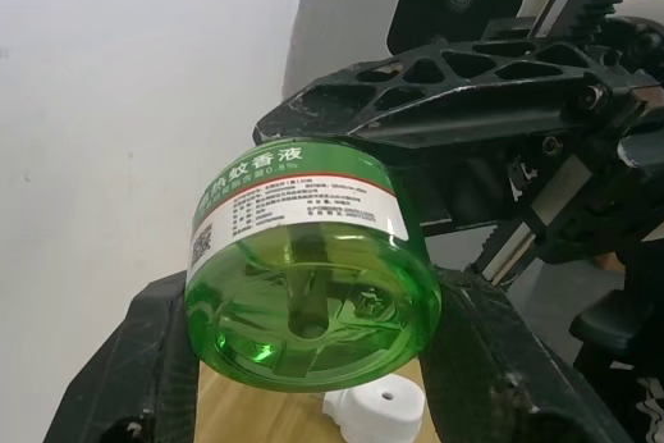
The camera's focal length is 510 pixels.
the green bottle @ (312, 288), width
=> 3.6 cm.
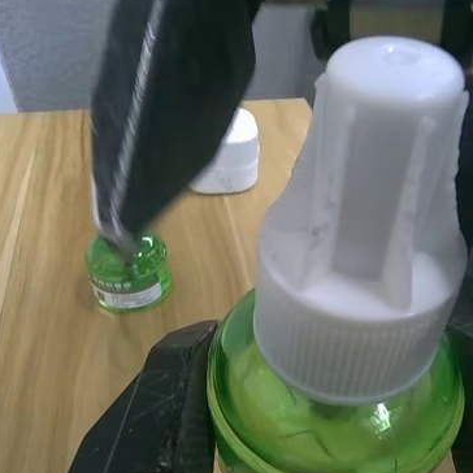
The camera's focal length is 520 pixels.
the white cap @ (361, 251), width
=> 2.3 cm.
